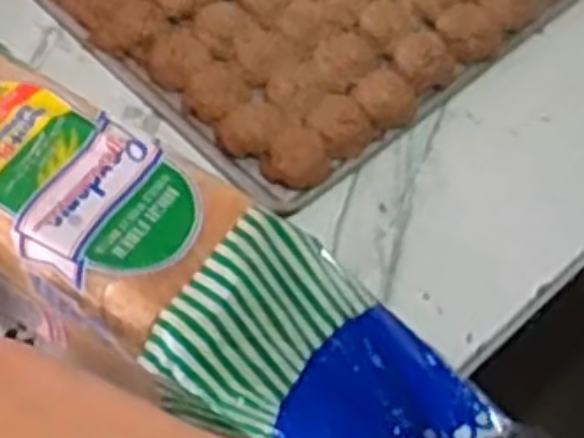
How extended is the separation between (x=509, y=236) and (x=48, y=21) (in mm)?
386

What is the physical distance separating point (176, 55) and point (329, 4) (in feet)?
0.427

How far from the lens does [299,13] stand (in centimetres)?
79.2

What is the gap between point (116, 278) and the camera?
556 mm

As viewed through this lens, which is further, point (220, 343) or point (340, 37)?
point (340, 37)

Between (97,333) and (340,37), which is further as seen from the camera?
(340,37)

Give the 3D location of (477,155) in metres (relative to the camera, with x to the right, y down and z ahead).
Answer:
(0.130, -0.047, 0.762)

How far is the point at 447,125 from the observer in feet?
2.539

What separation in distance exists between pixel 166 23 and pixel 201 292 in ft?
0.962

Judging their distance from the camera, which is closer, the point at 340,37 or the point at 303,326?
the point at 303,326

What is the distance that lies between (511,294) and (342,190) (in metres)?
0.130

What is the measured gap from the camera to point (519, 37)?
0.825 m

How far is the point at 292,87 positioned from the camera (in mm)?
742

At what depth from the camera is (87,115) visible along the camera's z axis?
2.045 feet

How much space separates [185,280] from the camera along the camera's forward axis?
1.816ft

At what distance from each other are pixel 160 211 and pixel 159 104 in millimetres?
185

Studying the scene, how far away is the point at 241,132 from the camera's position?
0.724 meters

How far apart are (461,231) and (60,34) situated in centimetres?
34.2

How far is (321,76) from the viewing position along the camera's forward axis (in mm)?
751

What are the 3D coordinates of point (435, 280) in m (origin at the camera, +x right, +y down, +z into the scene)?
(0.092, 0.040, 0.701)

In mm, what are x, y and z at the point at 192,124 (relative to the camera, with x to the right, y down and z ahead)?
(-73, -70, 737)
